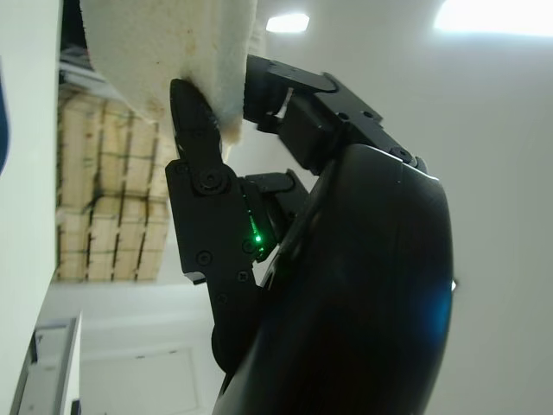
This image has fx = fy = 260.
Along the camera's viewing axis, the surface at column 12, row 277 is 317 mm out.
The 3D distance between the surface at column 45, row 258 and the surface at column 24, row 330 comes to 149 mm.
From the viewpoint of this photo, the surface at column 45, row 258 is 504 mm away.
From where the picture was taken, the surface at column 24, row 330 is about 400 mm away.
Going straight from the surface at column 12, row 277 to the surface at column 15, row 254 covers 28 mm.
